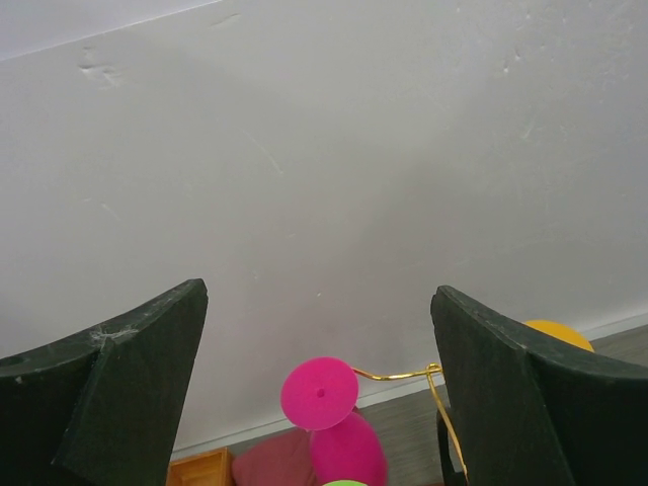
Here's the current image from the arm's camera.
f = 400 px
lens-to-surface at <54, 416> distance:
65 mm
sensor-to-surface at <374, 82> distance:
394 mm
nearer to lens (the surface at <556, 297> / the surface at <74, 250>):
The surface at <74, 250>
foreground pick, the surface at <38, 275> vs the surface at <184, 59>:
The surface at <184, 59>
